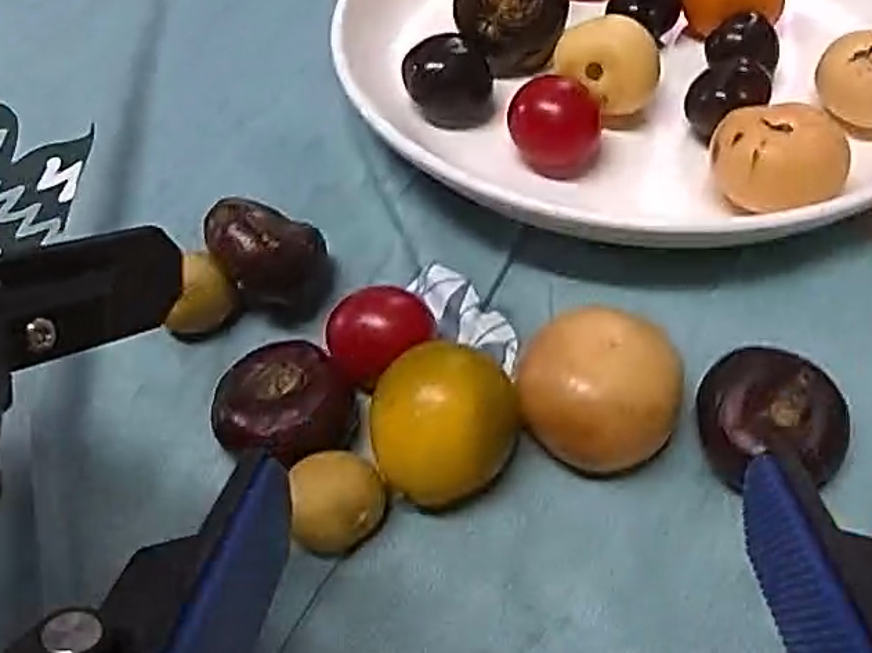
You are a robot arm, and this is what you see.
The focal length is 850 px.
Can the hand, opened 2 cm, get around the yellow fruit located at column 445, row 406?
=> no
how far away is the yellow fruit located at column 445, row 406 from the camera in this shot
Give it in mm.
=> 205 mm
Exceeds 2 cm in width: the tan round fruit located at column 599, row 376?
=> yes
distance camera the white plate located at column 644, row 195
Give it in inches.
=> 11.4 in
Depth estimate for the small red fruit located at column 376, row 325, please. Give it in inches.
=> 9.2 in
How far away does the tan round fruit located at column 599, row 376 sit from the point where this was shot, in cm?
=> 21.5 cm
